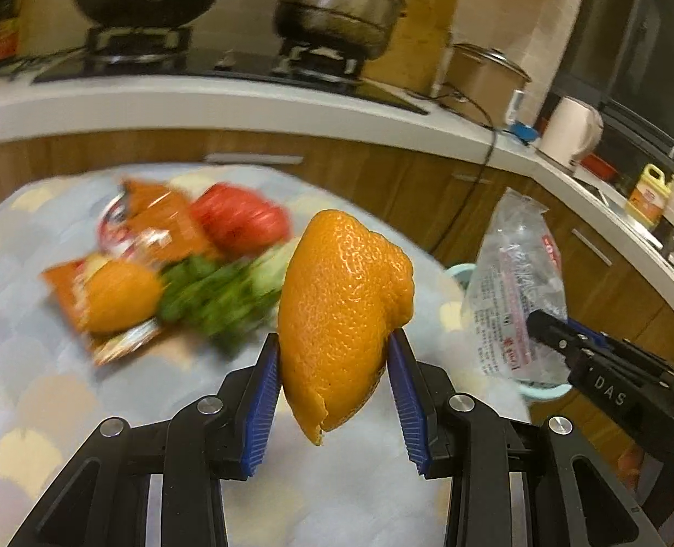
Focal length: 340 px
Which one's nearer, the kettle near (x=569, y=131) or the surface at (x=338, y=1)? The surface at (x=338, y=1)
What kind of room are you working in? A kitchen
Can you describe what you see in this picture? My gripper is holding a piece of orange with bumpy peel above a patterned table with snack packets, leafy greens and a red item, while another gripper on the right holds a clear plastic bag over a light-blue bin, with a stove and counter behind.
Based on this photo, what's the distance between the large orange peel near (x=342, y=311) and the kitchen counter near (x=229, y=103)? 37.1 cm
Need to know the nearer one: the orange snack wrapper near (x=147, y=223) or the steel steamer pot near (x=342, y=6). The orange snack wrapper
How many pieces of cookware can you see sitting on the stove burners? Two
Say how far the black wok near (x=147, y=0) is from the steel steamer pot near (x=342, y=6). 37.4 cm
